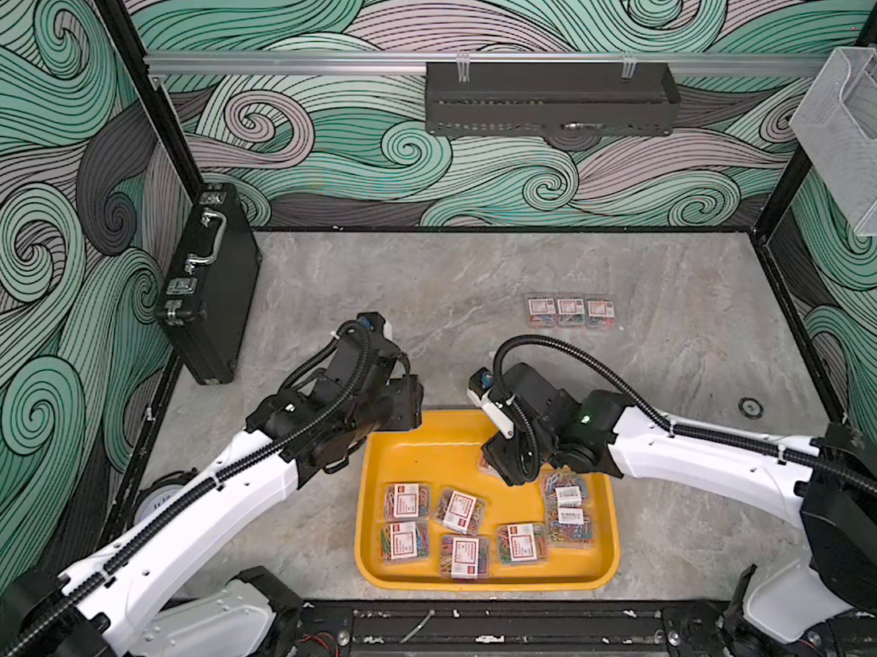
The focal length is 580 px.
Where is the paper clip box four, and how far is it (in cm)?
(404, 502), 84.0 cm
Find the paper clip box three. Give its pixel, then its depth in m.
(571, 311), 1.074 m
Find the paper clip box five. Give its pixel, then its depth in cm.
(457, 510), 83.1 cm
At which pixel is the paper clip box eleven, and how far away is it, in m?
(541, 311), 1.067 m
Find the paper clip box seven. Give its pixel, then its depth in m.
(463, 557), 0.788 m
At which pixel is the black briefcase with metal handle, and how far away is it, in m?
(204, 305), 0.866 m
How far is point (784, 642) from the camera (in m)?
0.613
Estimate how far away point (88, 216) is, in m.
0.865
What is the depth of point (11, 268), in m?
0.721
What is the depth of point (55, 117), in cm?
79.2
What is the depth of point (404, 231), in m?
1.238
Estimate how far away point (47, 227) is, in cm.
78.1
